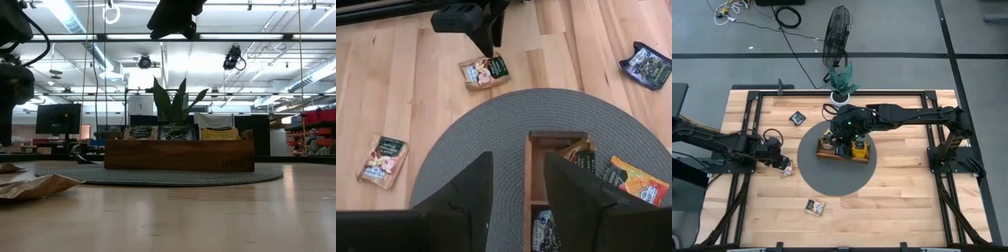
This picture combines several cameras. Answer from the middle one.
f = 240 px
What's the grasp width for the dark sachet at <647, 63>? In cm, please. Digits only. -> 7
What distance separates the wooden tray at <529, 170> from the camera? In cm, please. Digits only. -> 29
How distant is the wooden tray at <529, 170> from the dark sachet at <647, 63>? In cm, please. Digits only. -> 26
